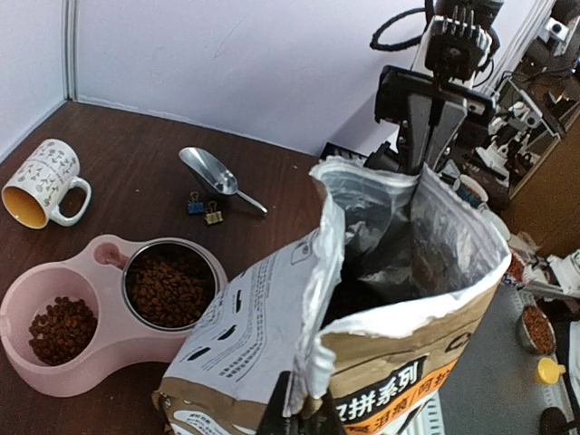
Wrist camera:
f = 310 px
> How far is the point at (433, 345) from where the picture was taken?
97 mm
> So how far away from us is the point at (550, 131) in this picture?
509 mm
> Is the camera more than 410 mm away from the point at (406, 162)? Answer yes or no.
No
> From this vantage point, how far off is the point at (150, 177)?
497 mm
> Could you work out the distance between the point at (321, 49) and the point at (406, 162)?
486 mm
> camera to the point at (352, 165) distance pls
166 mm
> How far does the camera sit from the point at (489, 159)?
1169 mm
